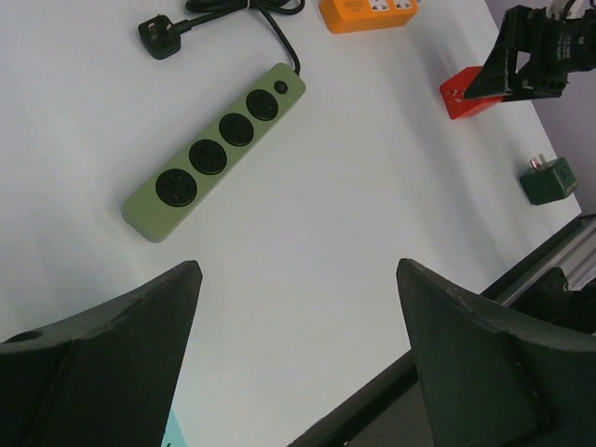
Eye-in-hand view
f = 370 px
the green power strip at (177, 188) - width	4.5 cm
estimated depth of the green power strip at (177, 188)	33.4 cm
